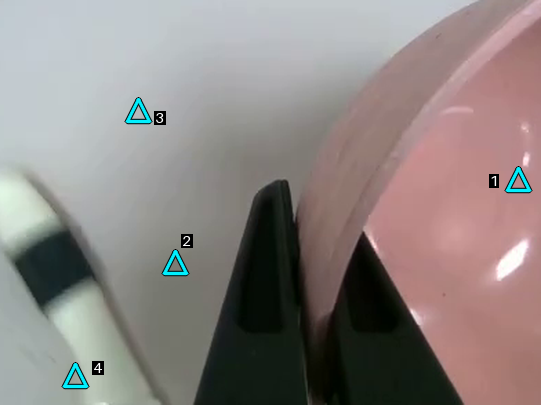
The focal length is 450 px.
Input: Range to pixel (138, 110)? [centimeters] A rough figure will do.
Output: 22 cm
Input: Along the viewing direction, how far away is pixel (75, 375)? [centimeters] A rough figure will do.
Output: 17 cm
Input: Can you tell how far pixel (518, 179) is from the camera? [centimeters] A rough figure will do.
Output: 15 cm
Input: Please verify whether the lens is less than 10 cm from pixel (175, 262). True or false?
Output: false
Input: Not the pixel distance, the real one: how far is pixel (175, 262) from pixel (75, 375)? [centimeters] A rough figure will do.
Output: 6 cm
